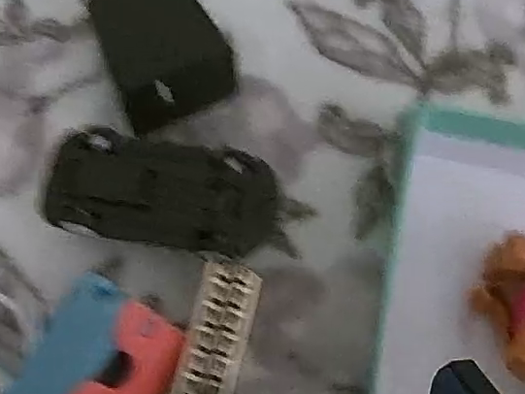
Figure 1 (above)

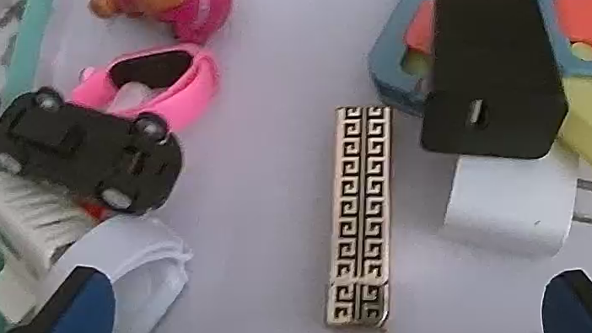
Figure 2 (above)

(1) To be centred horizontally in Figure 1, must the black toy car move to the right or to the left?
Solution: right
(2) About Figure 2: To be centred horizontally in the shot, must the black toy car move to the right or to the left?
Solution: right
